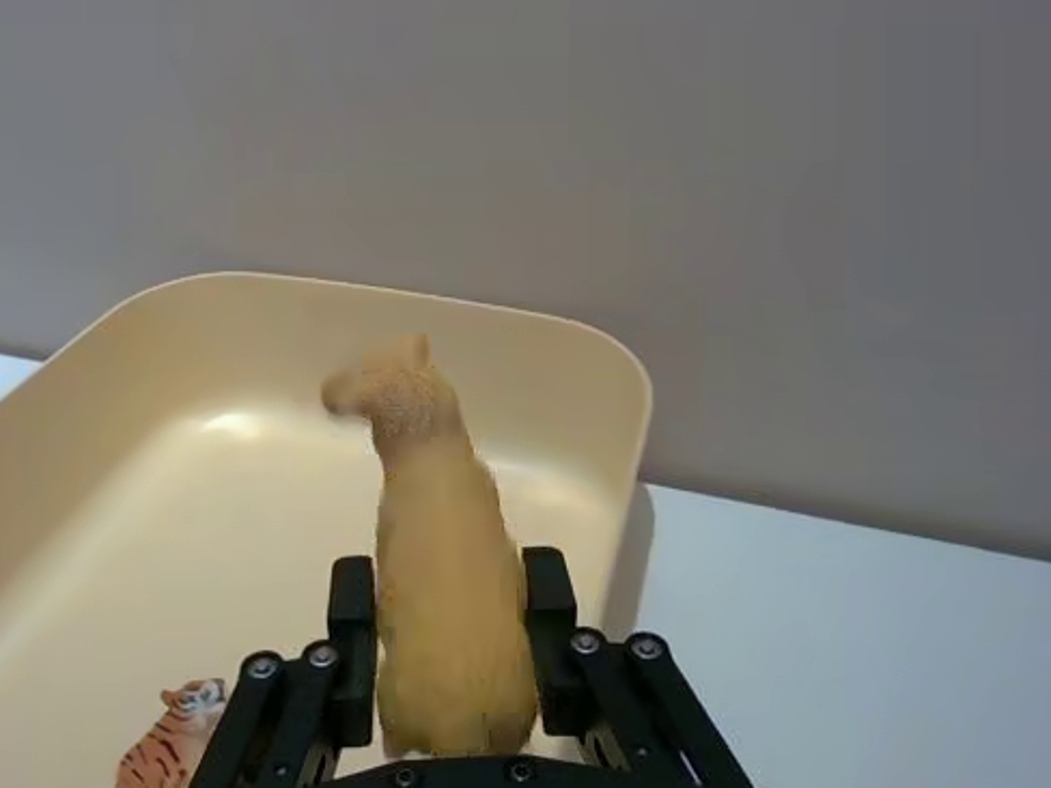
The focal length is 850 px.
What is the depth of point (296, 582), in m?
0.36
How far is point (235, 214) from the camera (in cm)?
39.0
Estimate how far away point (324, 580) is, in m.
0.36
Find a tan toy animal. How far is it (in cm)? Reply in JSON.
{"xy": [457, 681], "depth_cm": 14.8}
